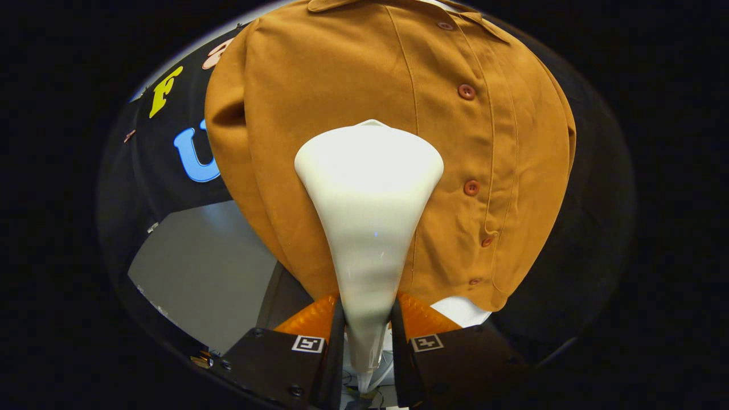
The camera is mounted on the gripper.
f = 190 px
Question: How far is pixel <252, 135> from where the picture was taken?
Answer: approx. 11.0 centimetres

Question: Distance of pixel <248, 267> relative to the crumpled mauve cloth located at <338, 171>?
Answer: no crumpled mauve cloth visible

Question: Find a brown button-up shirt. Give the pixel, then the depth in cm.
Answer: <319, 102>, 10.2 centimetres

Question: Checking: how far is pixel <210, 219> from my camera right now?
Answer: approx. 24.6 centimetres

